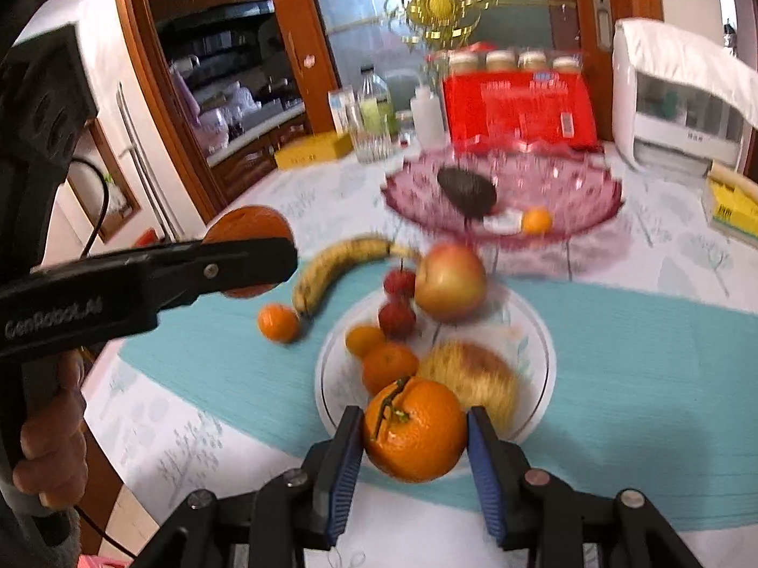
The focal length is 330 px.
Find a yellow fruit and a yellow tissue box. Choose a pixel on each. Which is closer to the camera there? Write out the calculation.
Yellow fruit: pixel (360, 338), depth ≈ 26.4 cm
Yellow tissue box: pixel (319, 146), depth ≈ 63.8 cm
Depths: 26.4 < 63.8
Answer: yellow fruit
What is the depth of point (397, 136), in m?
0.666
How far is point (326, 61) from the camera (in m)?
0.609
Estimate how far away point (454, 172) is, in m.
0.364
